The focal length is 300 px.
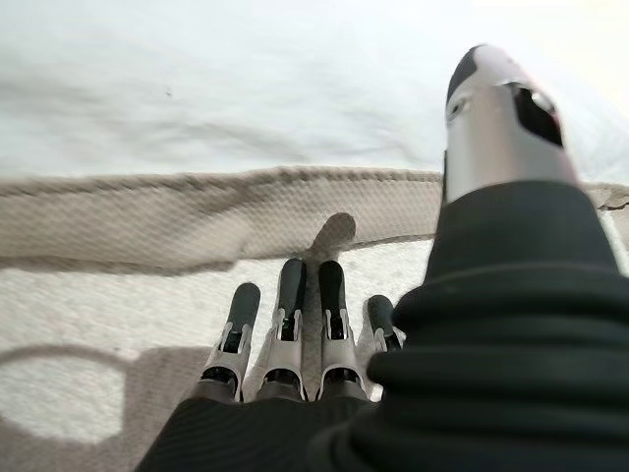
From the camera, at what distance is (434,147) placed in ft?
0.526

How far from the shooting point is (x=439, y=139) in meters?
0.160

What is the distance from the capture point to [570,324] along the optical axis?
44 mm

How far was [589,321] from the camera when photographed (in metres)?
0.044

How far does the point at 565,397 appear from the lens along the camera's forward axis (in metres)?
0.041

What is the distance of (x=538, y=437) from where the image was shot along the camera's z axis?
42mm
